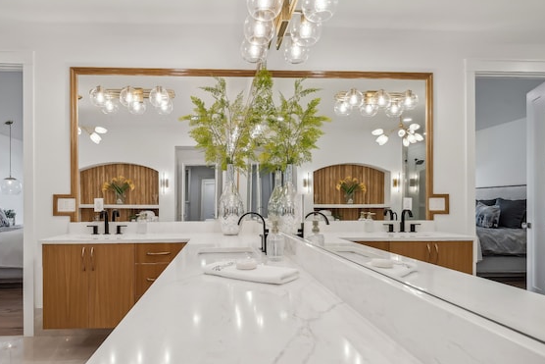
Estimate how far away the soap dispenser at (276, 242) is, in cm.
149.7
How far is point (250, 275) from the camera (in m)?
1.127
